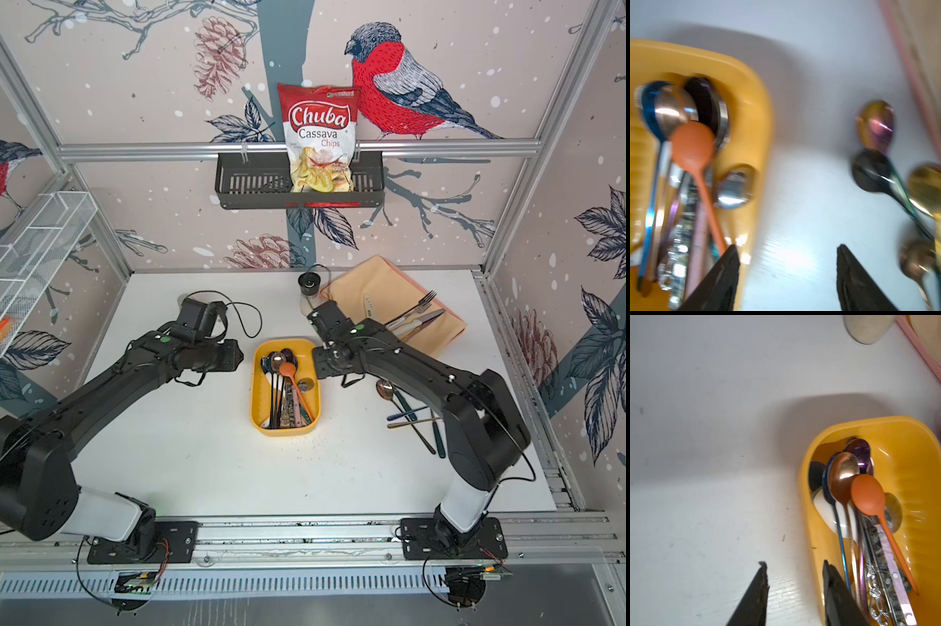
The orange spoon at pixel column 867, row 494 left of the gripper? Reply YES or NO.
NO

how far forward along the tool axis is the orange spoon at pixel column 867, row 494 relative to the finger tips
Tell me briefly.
About 10.9 cm.

